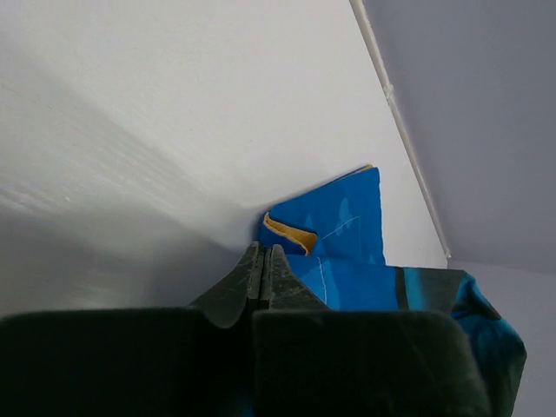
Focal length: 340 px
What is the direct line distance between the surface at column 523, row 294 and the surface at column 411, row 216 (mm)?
around 427 mm

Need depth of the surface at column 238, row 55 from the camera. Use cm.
around 18.0 cm

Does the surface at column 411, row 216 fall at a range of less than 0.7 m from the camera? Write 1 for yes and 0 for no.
1

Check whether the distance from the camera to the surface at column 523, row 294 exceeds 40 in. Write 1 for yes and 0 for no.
0

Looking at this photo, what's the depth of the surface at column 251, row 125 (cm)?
around 19.3 cm

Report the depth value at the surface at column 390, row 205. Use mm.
around 400 mm

